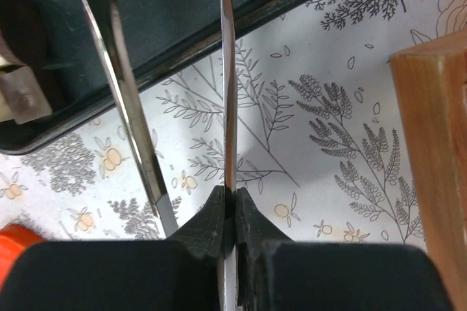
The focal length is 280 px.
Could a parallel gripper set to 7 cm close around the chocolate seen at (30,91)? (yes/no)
Yes.

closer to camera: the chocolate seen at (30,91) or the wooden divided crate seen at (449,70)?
wooden divided crate

